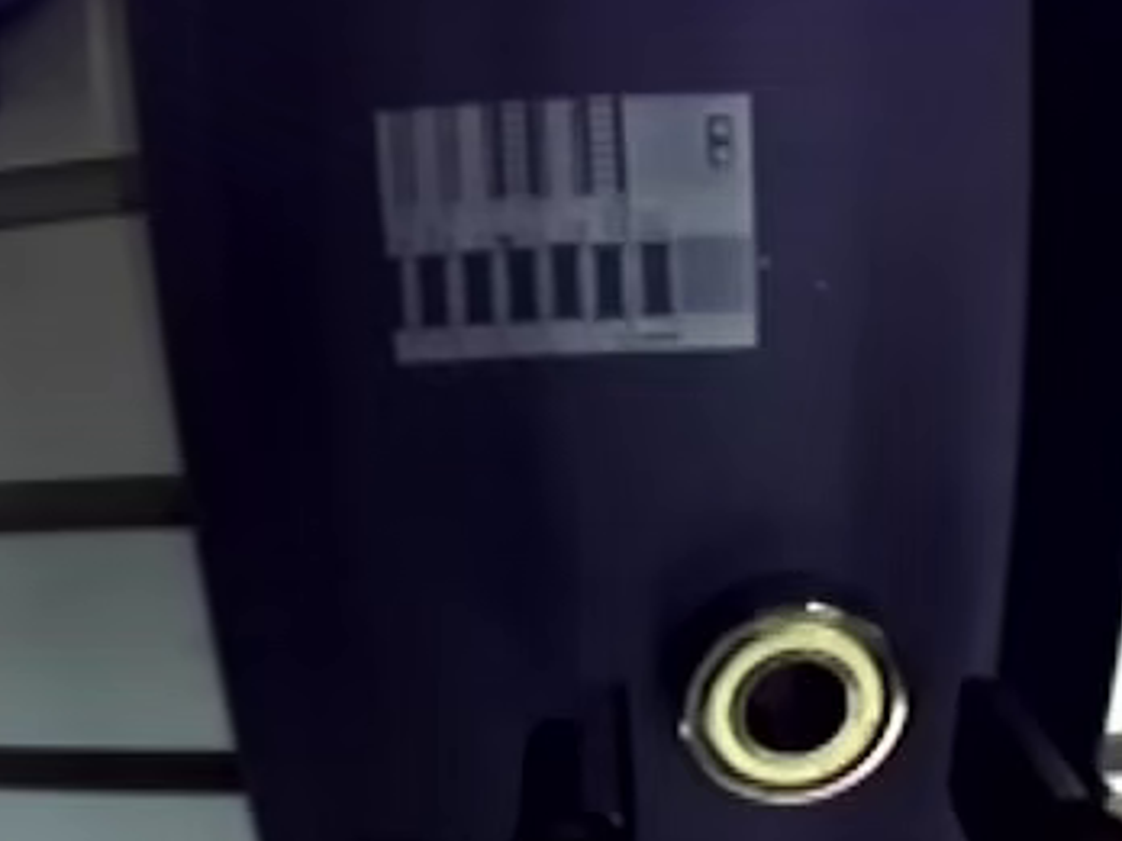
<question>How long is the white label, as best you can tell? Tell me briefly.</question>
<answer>50 mm.</answer>
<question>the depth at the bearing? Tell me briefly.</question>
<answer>186 mm or so.</answer>
